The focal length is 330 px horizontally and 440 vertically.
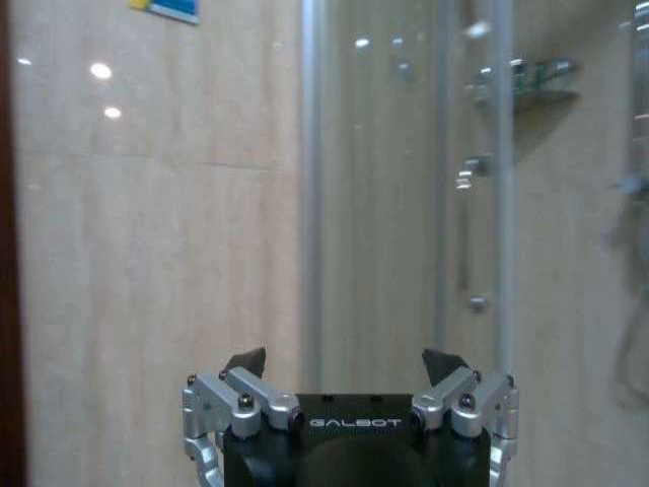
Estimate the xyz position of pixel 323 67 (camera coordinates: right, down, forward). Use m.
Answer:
(-0.010, -0.310, 0.745)

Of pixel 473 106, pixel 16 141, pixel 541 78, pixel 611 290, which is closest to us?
pixel 473 106

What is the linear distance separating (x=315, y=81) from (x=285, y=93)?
0.236 ft

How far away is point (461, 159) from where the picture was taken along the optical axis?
0.447m

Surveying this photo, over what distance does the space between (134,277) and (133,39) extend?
324 millimetres

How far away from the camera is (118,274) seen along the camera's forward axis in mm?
594

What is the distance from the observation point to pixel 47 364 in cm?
54.8

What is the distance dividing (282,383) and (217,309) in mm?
199

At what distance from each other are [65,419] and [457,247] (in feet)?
2.204

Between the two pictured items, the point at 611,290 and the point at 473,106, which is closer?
the point at 473,106

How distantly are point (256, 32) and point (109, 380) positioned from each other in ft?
1.935

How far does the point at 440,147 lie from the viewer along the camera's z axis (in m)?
0.469

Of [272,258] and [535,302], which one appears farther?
[535,302]

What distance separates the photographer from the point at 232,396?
0.464 feet

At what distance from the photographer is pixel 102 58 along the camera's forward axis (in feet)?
1.873

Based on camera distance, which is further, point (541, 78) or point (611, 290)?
point (541, 78)

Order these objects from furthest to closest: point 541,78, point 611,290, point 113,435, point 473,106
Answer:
point 541,78
point 611,290
point 113,435
point 473,106

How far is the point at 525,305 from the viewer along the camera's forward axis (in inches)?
44.41

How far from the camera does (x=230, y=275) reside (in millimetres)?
694

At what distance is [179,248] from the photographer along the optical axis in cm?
64.4

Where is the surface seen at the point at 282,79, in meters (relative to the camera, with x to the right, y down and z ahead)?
(-0.104, -0.287, 0.740)

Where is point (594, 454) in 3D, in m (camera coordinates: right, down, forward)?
(0.785, 0.450, 0.974)

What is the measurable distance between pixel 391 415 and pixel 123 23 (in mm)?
691
